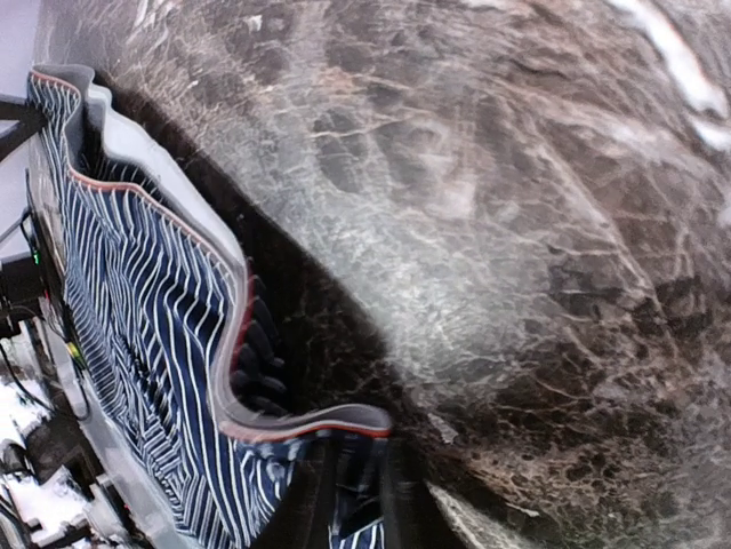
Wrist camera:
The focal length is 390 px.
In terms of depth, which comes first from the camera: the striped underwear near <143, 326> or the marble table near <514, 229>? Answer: the marble table
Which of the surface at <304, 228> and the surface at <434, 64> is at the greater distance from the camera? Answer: the surface at <304, 228>
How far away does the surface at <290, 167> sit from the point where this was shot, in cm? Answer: around 9.4cm
